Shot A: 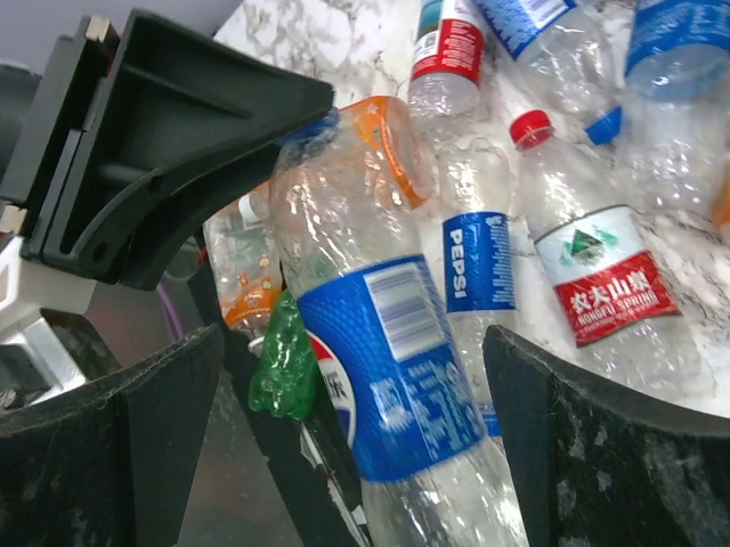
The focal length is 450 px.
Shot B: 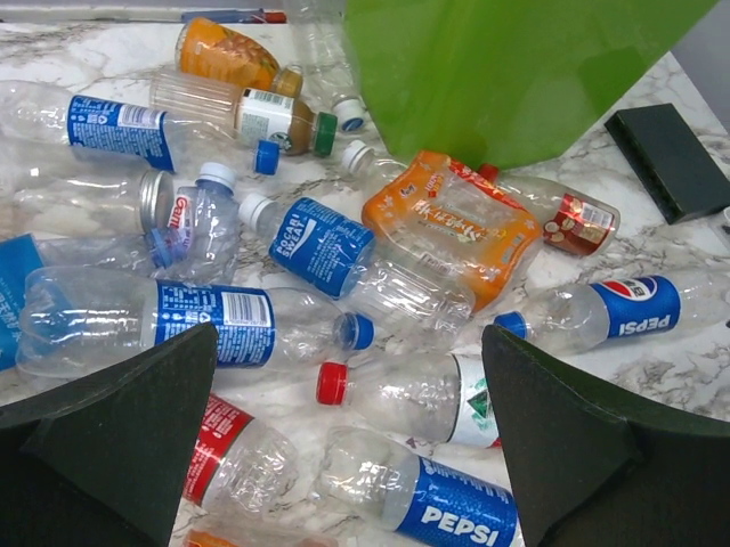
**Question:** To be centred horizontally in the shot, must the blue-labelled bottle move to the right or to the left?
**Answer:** right

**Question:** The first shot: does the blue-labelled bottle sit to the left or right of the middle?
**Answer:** right

